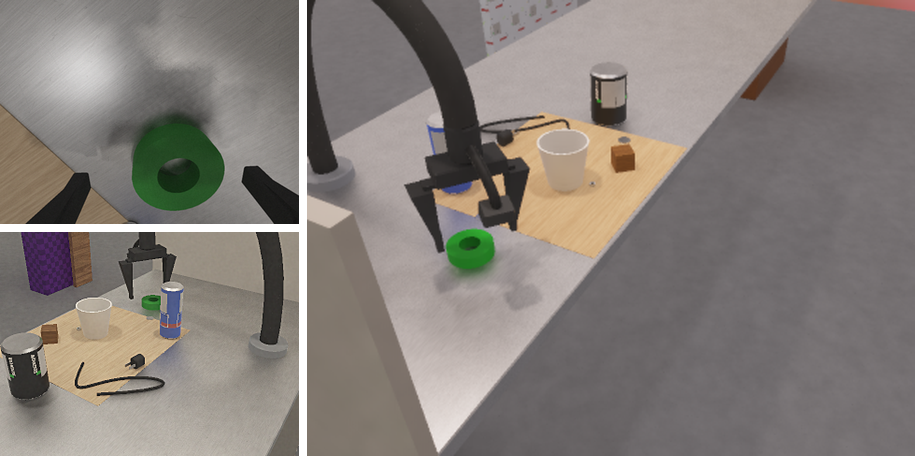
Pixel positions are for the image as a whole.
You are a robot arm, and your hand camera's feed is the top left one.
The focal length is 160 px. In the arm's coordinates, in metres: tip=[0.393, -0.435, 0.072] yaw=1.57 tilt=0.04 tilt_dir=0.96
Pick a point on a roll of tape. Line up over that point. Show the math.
Roll of tape: at (182, 184)
Spot straight below the gripper: (160, 151)
Gap right in the image ≈ 0.016 m
Gap up in the image ≈ -0.025 m
Image right, in the arm's axes = (cos(yaw), sin(yaw)) = (cos(1.57), sin(1.57)) = (0.001, 1.000)
Image up, in the arm's axes = (-sin(yaw), cos(yaw)) = (-1.000, 0.001)
Move = gap right * image right + gap up * image up = 0.016 * (0.001, 1.000) + (-0.025) * (-1.000, 0.001) = (0.025, 0.016) m
Goal = tip + move = (0.393, -0.435) + (0.025, 0.016) = (0.418, -0.419) m
Distance to move = sqrt(0.025^2 + 0.016^2) = 0.030 m
Lined up already (within 0.02 m)? 0.030 >= 0.02, so no
